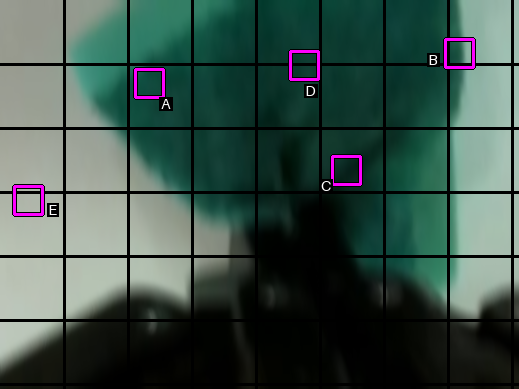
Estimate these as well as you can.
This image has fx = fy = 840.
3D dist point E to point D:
6.6 cm
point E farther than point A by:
3.3 cm
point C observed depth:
15.8 cm
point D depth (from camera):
14.3 cm
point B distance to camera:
15.2 cm
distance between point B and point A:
5.4 cm
